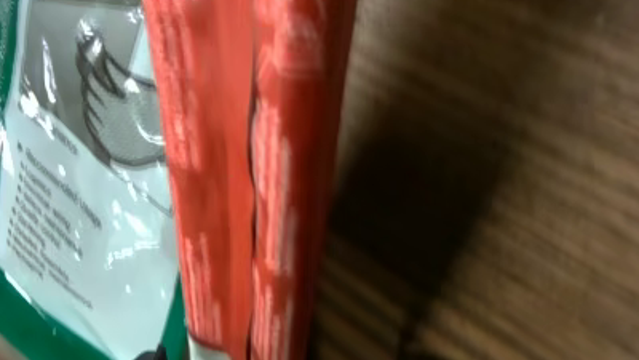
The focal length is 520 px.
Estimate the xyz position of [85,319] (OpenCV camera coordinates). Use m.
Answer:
(-0.059, 0.035, 0.126)

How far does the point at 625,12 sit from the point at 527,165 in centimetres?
2.3

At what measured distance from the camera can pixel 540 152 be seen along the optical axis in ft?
0.254

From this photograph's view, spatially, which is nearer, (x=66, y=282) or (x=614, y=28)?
(x=614, y=28)

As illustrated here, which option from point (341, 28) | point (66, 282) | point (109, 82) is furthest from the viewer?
point (66, 282)

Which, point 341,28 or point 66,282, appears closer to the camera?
point 341,28

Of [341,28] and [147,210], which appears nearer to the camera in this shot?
[341,28]

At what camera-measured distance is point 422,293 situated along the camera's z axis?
9.2 cm

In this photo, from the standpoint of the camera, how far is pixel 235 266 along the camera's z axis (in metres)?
0.085

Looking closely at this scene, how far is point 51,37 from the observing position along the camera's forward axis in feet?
0.337

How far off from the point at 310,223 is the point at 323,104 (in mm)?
18

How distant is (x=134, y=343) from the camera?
0.120 meters

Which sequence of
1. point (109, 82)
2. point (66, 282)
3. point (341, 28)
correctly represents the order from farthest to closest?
point (66, 282) > point (109, 82) > point (341, 28)

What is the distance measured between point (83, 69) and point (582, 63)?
0.087 meters

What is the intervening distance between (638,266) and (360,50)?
0.170ft

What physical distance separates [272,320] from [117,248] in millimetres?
46

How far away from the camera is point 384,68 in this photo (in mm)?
85

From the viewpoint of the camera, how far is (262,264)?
78 mm

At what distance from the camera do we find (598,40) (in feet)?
0.233

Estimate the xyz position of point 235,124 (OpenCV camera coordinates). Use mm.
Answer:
(-12, -8, 73)

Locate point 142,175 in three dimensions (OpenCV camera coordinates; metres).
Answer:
(-0.035, -0.001, 0.099)

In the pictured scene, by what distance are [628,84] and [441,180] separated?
0.028 m

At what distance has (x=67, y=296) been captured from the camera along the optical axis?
125 millimetres
